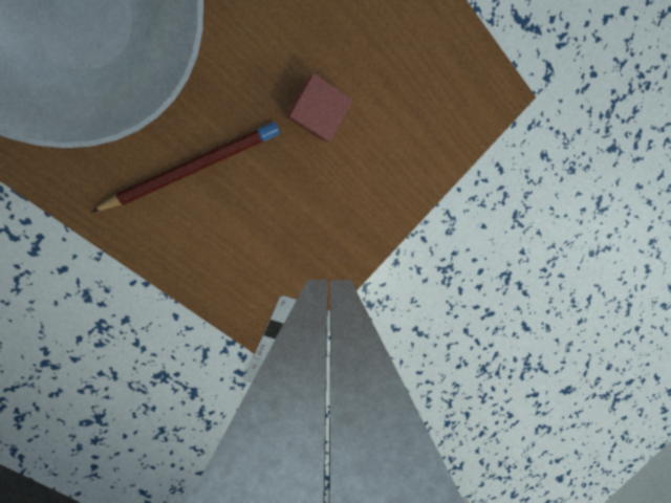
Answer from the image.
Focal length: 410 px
more distant: the pencil seen at [191, 167] or the spot at [510, 436]:
spot at [510, 436]
the block seen at [319, 108] camera depth (centimeters):
28
camera-to-spot at [555, 429] distance (centimeters):
47
